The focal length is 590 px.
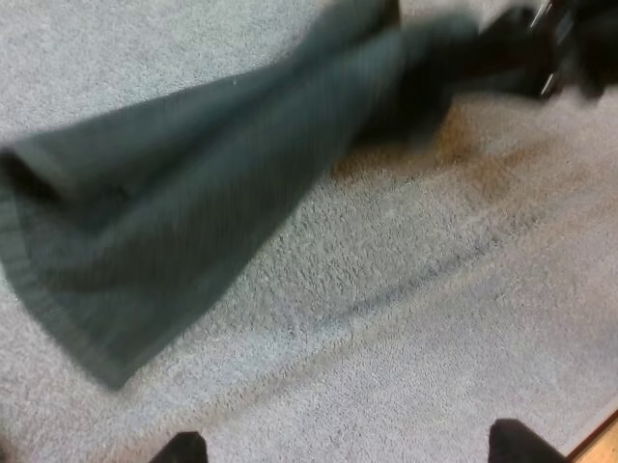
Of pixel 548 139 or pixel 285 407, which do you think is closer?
pixel 285 407

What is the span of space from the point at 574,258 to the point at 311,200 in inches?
8.64

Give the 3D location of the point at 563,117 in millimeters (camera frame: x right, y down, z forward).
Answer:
(203, -104, 495)

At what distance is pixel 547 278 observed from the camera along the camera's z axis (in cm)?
44.2

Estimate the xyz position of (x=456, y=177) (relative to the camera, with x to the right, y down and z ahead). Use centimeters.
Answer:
(10.0, -4.6, 43.4)

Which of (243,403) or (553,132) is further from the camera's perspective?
(553,132)

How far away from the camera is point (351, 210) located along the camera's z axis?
1.281ft

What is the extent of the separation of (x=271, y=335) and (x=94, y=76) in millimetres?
189

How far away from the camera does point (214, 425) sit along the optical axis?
0.322 m

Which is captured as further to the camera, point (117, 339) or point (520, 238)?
point (520, 238)

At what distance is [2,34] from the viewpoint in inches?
13.74

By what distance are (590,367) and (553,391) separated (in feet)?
0.135

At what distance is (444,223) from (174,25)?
22.8 centimetres

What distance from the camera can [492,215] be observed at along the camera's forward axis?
0.438 metres

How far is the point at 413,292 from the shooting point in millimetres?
393

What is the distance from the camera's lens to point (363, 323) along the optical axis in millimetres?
373

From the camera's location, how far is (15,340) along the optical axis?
11.91 inches

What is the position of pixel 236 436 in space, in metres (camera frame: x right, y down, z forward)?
(-0.046, 0.108, 0.325)

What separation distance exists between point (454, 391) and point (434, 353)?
1.07 inches

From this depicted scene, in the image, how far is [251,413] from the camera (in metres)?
0.331

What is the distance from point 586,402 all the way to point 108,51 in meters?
0.401
